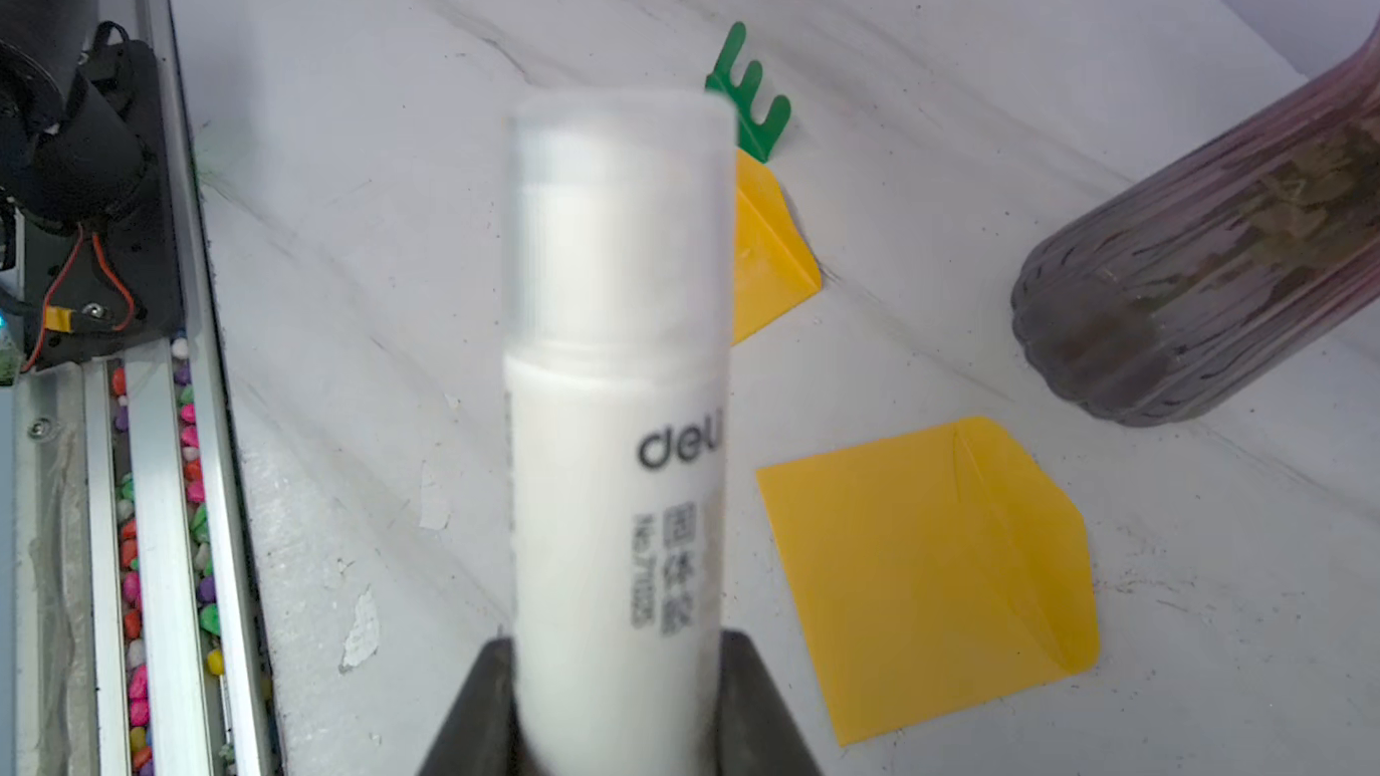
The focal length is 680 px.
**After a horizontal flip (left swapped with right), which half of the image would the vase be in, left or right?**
left

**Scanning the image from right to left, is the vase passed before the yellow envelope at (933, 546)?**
yes

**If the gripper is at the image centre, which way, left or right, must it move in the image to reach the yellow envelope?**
right

